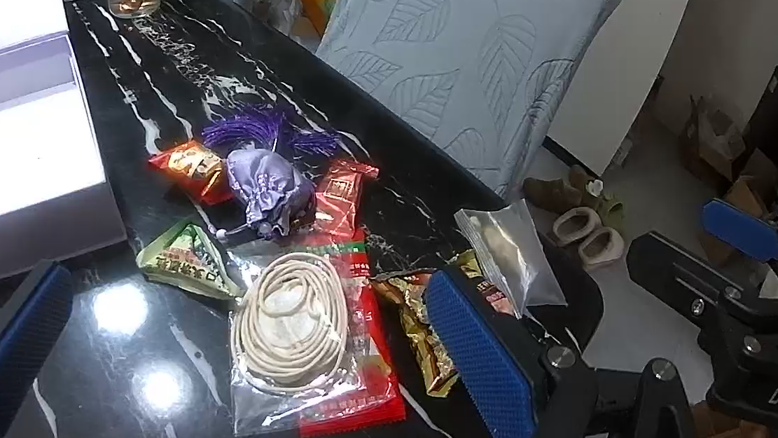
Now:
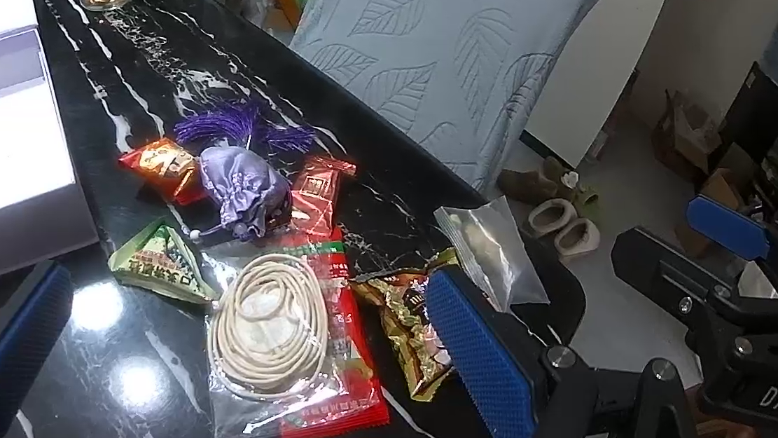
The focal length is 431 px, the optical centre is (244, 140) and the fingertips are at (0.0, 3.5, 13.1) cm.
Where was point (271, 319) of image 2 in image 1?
[292, 315]
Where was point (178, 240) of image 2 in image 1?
[204, 239]
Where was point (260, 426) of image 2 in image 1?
[278, 419]
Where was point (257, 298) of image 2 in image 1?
[280, 295]
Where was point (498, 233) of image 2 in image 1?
[516, 234]
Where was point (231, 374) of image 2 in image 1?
[253, 368]
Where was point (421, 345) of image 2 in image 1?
[438, 342]
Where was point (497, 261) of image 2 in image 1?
[515, 262]
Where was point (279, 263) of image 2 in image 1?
[302, 261]
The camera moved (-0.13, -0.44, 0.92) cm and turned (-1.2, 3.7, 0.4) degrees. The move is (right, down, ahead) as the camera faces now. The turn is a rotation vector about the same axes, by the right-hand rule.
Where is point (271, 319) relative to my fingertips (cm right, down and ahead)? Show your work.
In image 1: (292, 315)
Lens distortion: small
With the camera's turn undone = (292, 315) rotated by (1.2, -3.7, -0.4) degrees = (265, 303)
Shift in y = 303 - 319 = -16 px
Pixels from centre = 303 - 140 = 163 px
Depth = (focal length · move down - pixels from centre · move ahead) / shift = (431 · (-0.44) - 163 · 0.92) / (-16) = (-189.64 - 149.96) / (-16) = -339.6 / (-16) = 21.2 cm
Right of the camera ≈ 1.4 cm
Down from the camera ≈ 9.4 cm
Offset = (right, down, depth) - fingertips = (1.4, 9.4, 21.2) - (0.0, 3.5, 13.1) = (1.4, 5.9, 8.1) cm
Between the fingers? no
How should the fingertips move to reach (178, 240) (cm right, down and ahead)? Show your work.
In image 1: (204, 239)
Lens distortion: too large to triangulate
Estimated depth ≈ 25.2 cm
Right of the camera ≈ -4.0 cm
Down from the camera ≈ 6.0 cm
Offset = (right, down, depth) - fingertips = (-4.0, 6.0, 25.2) - (0.0, 3.5, 13.1) = (-4.0, 2.5, 12.1) cm
Between the fingers? no
